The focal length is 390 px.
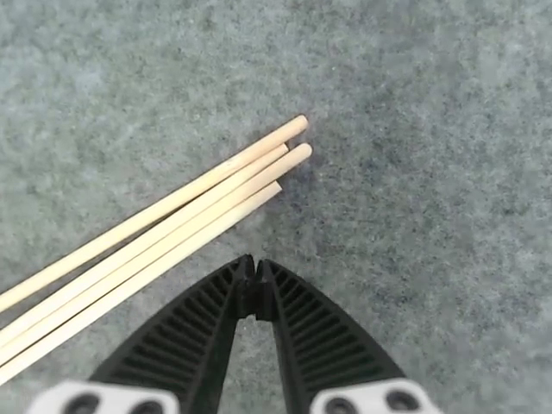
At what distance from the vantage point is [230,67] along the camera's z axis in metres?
0.15

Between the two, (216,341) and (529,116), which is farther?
(529,116)

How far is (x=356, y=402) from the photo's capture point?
0.07 m

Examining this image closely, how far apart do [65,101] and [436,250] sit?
0.16m

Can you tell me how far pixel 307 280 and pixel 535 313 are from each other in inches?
3.53

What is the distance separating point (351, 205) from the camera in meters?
0.15

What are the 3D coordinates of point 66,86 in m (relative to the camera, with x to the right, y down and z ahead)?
(-0.080, -0.045, 0.153)

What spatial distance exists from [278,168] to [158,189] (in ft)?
0.16

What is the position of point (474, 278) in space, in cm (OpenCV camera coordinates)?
(7.9, 2.9, 15.3)

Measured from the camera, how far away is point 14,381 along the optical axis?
0.16 meters

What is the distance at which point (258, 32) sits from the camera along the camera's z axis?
0.15 meters

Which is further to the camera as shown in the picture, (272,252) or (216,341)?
(272,252)

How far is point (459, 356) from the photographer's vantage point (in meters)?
0.15

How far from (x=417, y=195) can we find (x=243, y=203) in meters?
0.07

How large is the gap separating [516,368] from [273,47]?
0.515ft

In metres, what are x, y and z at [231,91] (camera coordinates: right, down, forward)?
(-0.016, -0.043, 0.152)

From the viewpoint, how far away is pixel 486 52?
15.1cm

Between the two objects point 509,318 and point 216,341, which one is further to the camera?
point 509,318

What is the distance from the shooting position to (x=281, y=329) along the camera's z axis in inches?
3.90

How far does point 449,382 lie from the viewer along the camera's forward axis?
6.06 inches

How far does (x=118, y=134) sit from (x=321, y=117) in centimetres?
7.9
